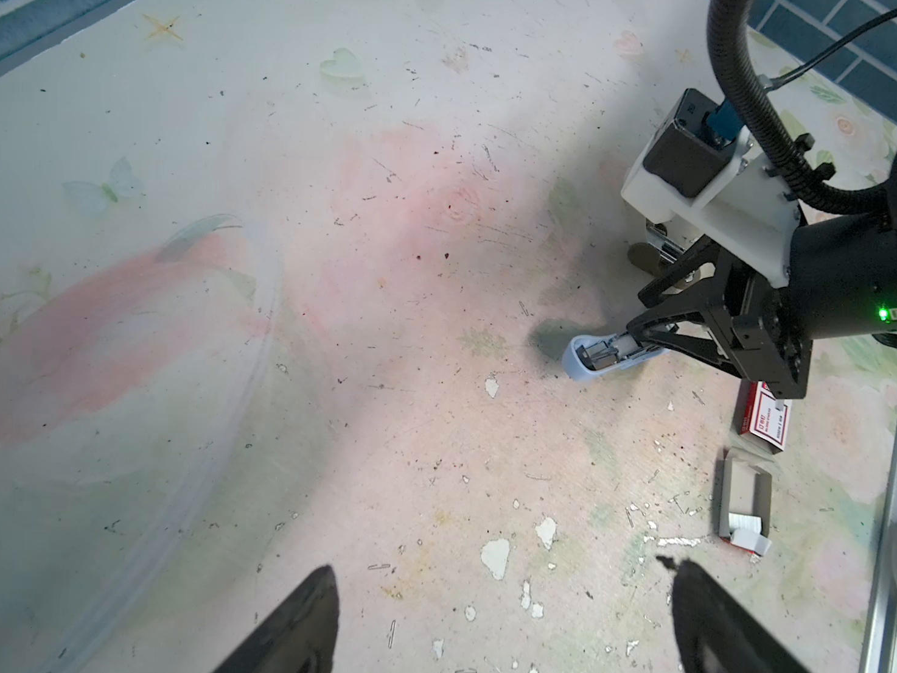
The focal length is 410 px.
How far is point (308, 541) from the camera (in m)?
0.236
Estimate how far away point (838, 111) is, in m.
0.475
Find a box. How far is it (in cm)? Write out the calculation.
Pixel: (768, 413)
Edge pixels: (744, 411), (788, 422)
Size in pixels = √((788 − 744)² + (422 − 411)²) = 45 px
True size ≈ 3.6 cm
Distance from the camera = focal length × true size / size in pixels = 410 × 3.6 / 45 = 32.8 cm
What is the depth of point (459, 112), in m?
0.361
